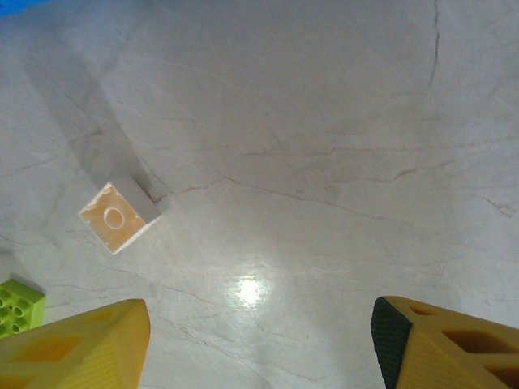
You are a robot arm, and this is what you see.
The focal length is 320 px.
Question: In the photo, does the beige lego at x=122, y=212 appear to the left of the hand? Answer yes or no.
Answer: Yes

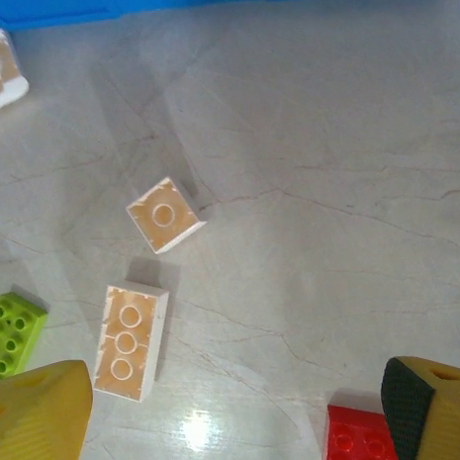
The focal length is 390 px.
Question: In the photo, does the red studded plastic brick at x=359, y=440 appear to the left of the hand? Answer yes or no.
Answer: No

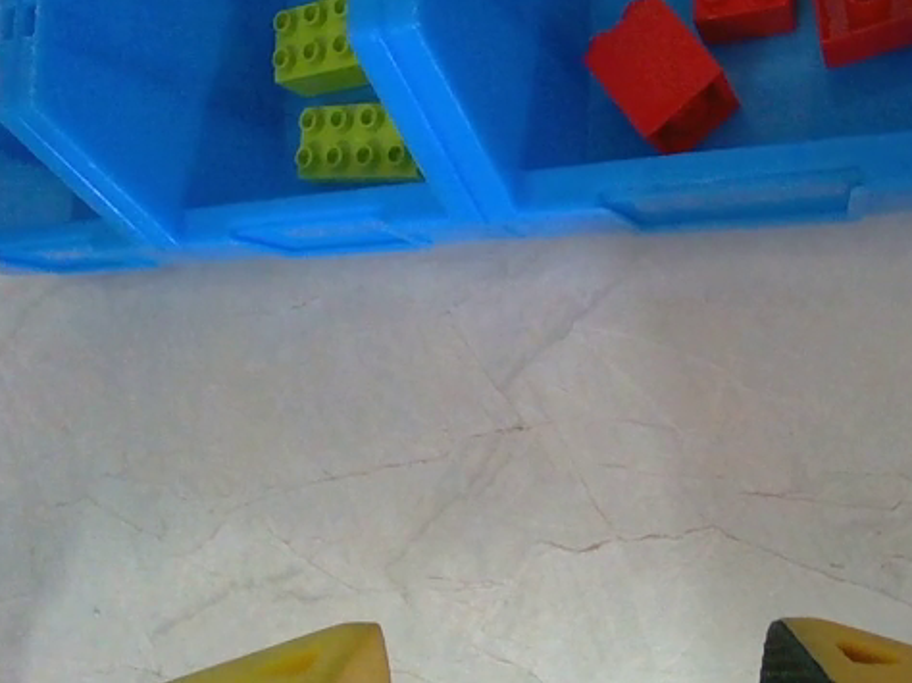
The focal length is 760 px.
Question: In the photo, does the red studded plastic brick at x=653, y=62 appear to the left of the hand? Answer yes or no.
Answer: No

